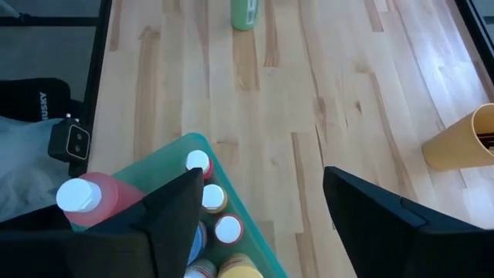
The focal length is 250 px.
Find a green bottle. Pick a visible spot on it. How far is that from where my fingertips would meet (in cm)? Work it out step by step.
Where the fingertips would meet: at (270, 179), depth ≈ 10.9 cm
Green bottle: at (244, 12), depth ≈ 44.2 cm
Forward = object depth - fingertip depth = 44.2 - 10.9 = 33.3 cm
Right of the fingertips ≈ -1.3 cm
Down from the fingertips ≈ -23.7 cm
Straight-line distance = √(forward² + right² + down²) = √(33.3² + (-1.3)² + (-23.7)²) = 40.9 cm
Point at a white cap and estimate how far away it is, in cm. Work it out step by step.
Position in the image: (79, 192)
Opposite edges: (79, 178), (79, 211)
Size in the image = 211 - 178 = 33 px
Real size ≈ 2.7 cm
Depth = focal length · real size / size in the image = 250 · 2.7 / 33 = 20.5 cm
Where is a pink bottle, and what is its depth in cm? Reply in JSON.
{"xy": [95, 196], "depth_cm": 21.9}
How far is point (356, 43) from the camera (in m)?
0.488
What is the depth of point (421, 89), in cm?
46.0
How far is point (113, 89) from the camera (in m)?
0.424
